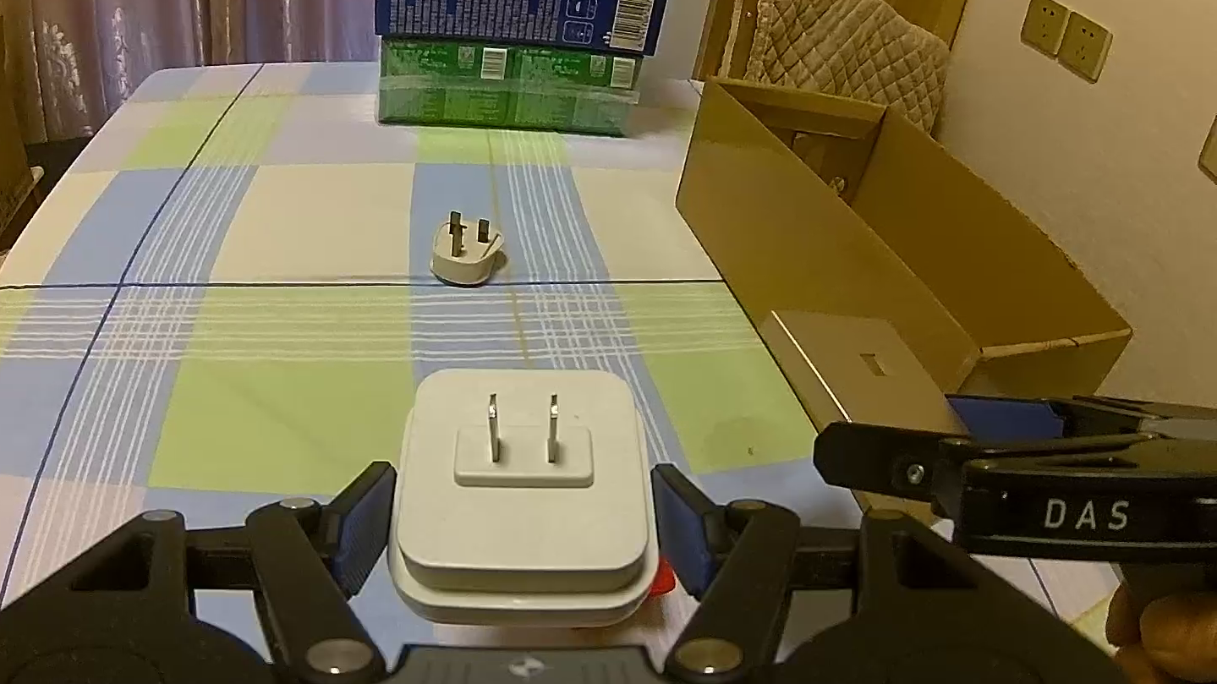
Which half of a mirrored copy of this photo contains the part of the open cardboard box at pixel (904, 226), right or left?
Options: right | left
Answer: left
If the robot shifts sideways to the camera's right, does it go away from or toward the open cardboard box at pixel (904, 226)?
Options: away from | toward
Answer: toward
